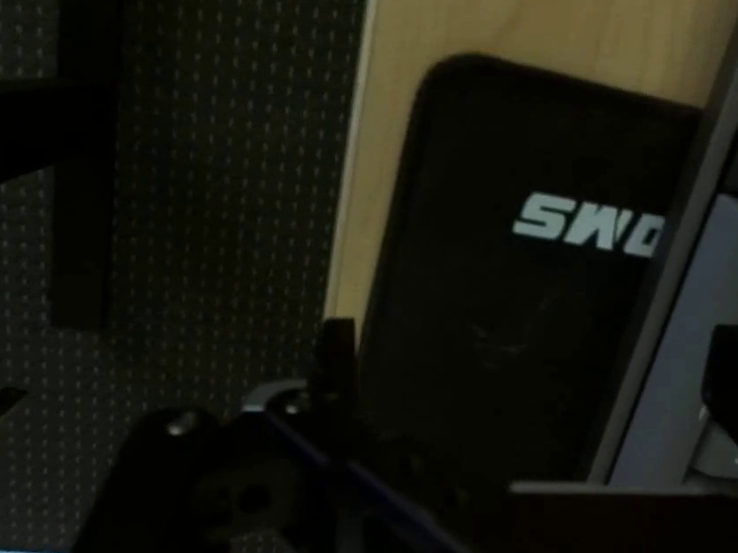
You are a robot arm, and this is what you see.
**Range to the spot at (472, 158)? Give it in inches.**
7.6 in

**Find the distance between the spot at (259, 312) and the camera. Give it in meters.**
1.026 m

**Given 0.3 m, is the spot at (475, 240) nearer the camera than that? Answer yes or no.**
yes

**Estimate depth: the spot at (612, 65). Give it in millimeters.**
188 mm

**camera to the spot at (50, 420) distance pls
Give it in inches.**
42.1 in

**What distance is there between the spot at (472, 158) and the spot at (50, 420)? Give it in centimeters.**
105.9 cm

